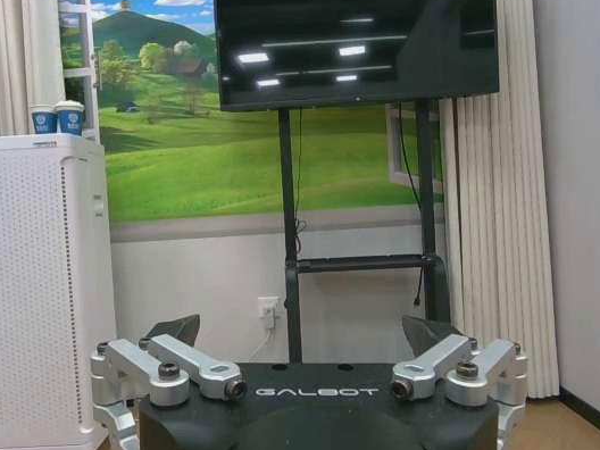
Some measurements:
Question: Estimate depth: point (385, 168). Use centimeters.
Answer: 178.2 centimeters

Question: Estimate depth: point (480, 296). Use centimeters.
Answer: 166.6 centimeters

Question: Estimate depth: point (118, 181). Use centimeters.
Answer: 175.0 centimeters

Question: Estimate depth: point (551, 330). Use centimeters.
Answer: 168.0 centimeters

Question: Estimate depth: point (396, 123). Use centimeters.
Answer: 177.4 centimeters

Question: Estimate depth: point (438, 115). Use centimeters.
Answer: 172.4 centimeters

